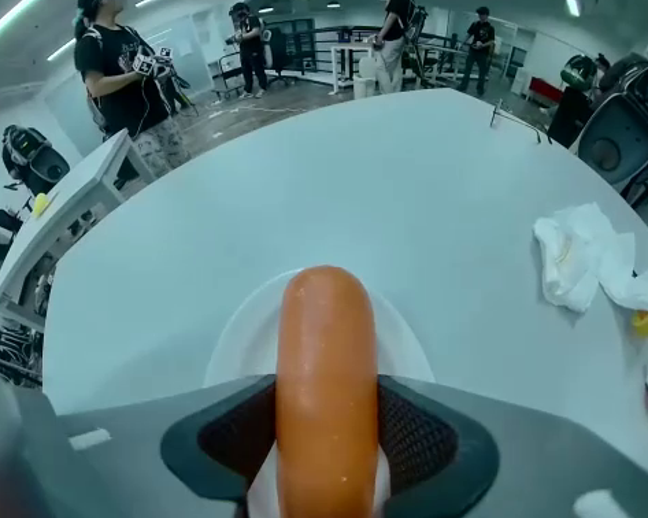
Does the orange sausage at (328,398) fall at a range of less than 47 mm from the camera?
No.

Does the small white plate at (234,332) fall at a range of less than 60 mm from the camera?
No.

Does the spot at (340,187) fall at a range of less than 100 mm from the camera?
No.

Does the spot at (236,110) fall at a range of less than 3800 mm from the camera?
Yes.

Does the spot at (347,154) fall at a range of less than 100 mm from the camera?
No.

Does the spot at (177,217) fall at a range of less than 310 mm from the camera?
Yes.

